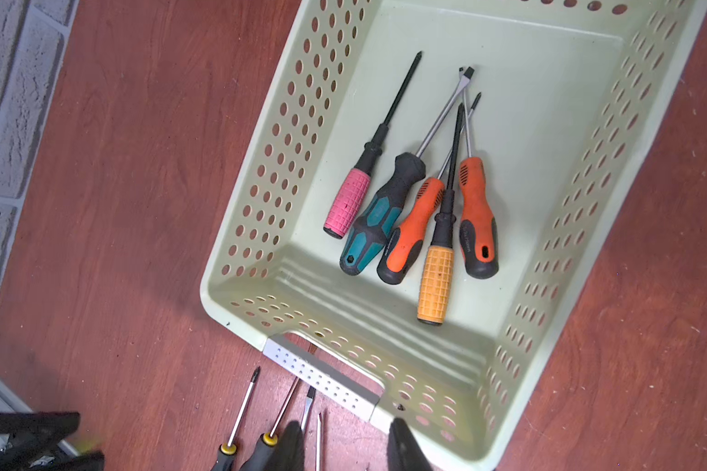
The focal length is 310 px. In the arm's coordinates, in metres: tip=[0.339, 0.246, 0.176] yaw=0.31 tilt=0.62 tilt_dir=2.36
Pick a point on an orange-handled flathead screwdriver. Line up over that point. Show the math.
Orange-handled flathead screwdriver: at (401, 253)
Spot straight below the gripper: (415, 348)
Offset right in the picture ≈ -0.007 m
Offset up in the picture ≈ 0.069 m
Picture right, in the arm's axes = (cos(yaw), sin(yaw)) = (cos(0.31), sin(0.31)) = (0.952, 0.305)
Picture up, in the arm's axes = (-sin(yaw), cos(yaw)) = (-0.305, 0.952)
Move = offset right × picture right + offset up × picture up = -0.007 × (0.952, 0.305) + 0.069 × (-0.305, 0.952) = (-0.028, 0.064) m
New position = tip + move = (0.339, 0.246) + (-0.028, 0.064) = (0.311, 0.310) m
Length of the move = √((-0.028)² + 0.064²) = 0.070 m
Lined up before moving (within 0.02 m)? 0.070 ≥ 0.02, so no
